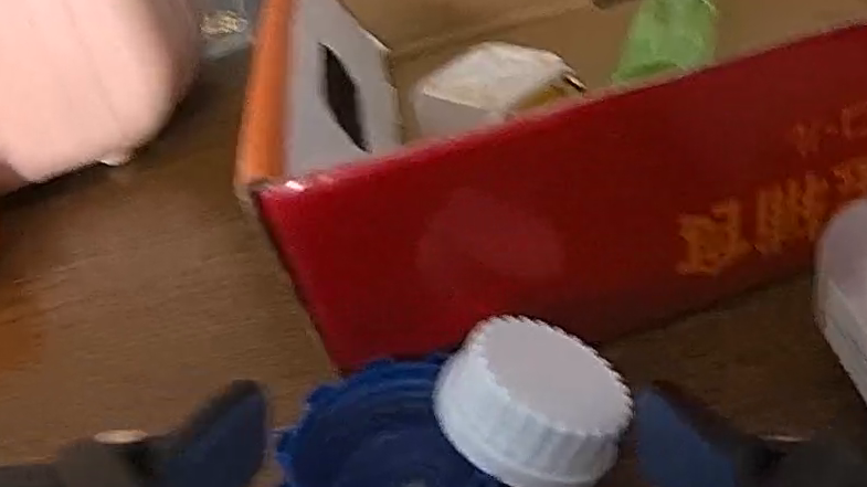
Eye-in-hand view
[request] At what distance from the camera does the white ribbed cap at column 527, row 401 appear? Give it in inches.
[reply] 6.2 in
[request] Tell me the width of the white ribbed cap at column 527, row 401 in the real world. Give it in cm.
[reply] 3.9 cm
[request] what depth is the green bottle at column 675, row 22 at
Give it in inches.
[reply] 11.6 in
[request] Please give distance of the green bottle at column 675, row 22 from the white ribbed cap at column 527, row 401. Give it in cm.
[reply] 18.4 cm
